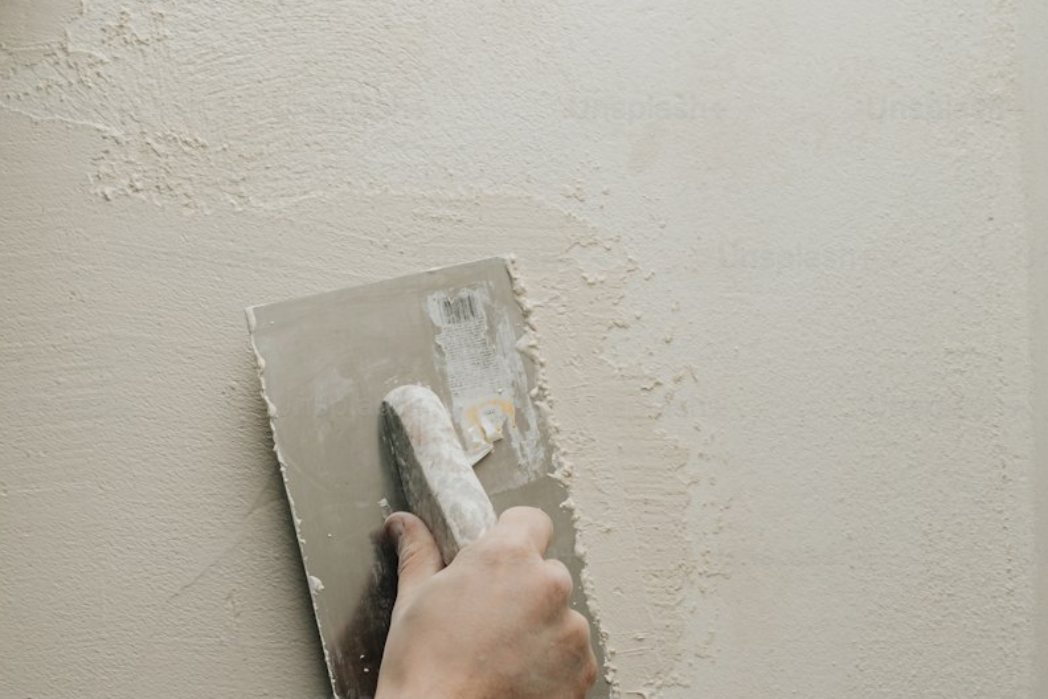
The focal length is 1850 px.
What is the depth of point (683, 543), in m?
0.804
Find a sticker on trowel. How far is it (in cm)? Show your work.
Pixel: (486, 377)
Opposite edges: (447, 287), (525, 478)
Apparent size = √((525 - 447)² + (478 - 287)²) = 206 px
Real size ≈ 8.8 cm
Distance = focal length · real size / apparent size = 1850 · 8.8 / 206 = 79.0 cm
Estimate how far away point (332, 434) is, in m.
0.788
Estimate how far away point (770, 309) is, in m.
0.811
